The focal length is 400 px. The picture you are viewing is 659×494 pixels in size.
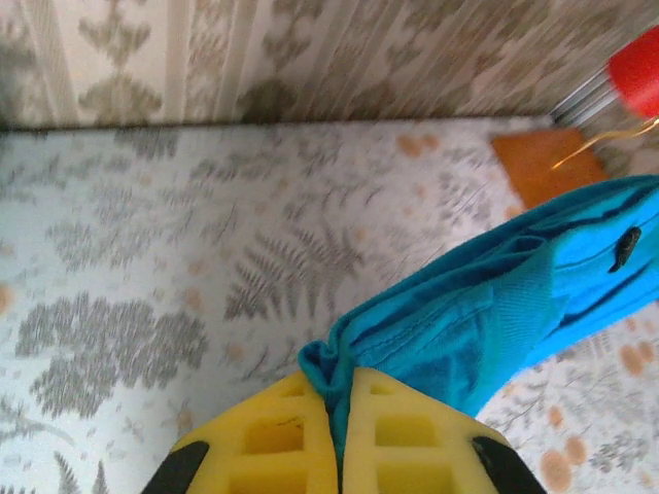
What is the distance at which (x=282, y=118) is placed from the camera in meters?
0.464

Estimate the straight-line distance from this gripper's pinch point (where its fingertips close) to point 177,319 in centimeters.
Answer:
27.1

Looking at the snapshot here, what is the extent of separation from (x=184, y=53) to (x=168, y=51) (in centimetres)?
1.3

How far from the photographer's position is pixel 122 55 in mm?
318

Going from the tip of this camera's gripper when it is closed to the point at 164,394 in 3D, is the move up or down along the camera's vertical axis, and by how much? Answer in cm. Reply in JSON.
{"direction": "down", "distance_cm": 7.8}

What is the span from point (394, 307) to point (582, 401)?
0.477 meters

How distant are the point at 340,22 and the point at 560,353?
1.463ft

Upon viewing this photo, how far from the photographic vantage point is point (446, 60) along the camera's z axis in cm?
47.2

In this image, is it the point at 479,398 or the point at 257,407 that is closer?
the point at 257,407

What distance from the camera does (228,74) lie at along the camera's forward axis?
1.235ft

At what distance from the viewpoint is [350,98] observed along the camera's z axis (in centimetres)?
47.5

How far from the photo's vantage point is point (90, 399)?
0.285 metres

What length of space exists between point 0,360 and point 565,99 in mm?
825

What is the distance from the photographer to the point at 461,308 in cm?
11.3

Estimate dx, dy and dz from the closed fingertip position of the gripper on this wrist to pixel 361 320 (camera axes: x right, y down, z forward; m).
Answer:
(0.006, -0.015, 0.011)

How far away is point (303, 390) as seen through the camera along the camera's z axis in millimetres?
82

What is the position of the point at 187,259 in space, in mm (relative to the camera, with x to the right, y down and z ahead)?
(-128, 11, 352)

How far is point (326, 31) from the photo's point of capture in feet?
1.213

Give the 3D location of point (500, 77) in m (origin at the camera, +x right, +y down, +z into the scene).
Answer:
(0.233, -0.236, 0.552)

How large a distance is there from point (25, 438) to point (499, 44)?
59.4cm

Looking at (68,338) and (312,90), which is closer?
(68,338)

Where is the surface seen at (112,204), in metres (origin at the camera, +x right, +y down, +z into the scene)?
(-0.192, -0.038, 0.346)

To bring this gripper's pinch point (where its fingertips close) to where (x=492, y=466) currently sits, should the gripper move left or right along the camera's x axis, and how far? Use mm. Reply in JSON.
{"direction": "right", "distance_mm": 21}

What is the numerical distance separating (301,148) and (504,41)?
0.916 ft

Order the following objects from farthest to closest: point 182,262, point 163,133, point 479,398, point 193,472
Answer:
1. point 163,133
2. point 182,262
3. point 479,398
4. point 193,472

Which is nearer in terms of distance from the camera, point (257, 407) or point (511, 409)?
point (257, 407)

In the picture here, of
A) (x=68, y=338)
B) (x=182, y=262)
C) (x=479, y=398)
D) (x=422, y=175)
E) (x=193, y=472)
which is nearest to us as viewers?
(x=193, y=472)
